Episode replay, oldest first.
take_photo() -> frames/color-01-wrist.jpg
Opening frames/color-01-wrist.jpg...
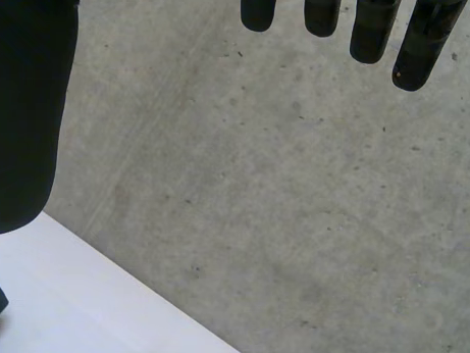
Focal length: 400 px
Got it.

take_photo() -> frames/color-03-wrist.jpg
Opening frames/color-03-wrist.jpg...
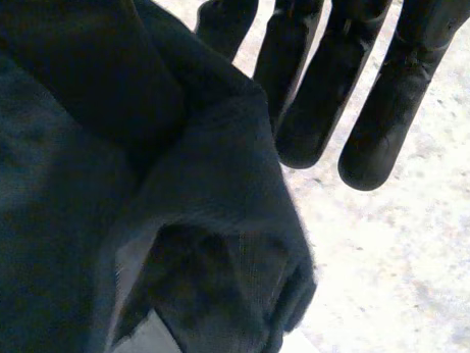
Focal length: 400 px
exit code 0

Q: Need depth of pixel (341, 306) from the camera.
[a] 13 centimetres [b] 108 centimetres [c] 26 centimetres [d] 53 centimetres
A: [d]
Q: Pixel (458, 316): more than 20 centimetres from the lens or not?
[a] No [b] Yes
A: [b]
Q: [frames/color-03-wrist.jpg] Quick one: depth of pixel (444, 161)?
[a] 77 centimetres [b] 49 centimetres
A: [b]
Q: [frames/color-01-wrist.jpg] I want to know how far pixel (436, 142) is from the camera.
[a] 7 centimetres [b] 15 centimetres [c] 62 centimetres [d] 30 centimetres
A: [c]
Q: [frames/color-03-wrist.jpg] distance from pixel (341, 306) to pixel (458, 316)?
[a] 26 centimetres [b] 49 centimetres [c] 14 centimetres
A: [c]
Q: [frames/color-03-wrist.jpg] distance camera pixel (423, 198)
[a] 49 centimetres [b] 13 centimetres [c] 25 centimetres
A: [a]
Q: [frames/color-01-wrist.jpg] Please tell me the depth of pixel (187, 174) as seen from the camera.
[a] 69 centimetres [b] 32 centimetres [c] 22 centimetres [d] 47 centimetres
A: [a]
